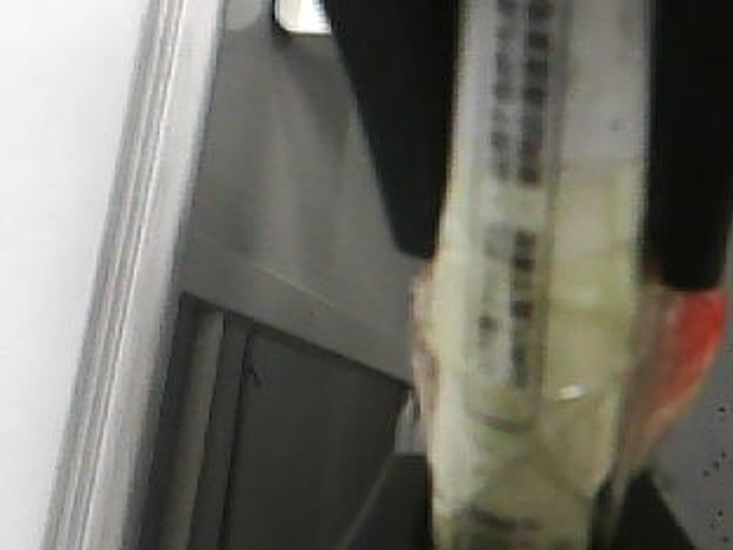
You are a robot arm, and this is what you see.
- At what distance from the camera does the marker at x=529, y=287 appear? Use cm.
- approx. 8.0 centimeters
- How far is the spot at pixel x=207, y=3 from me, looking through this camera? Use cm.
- approx. 29.9 centimeters
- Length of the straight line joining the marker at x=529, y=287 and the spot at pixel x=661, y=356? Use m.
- approx. 0.018 meters
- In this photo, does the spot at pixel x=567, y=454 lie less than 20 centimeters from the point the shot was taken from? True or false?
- true
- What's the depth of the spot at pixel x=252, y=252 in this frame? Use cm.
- approx. 42.6 centimeters
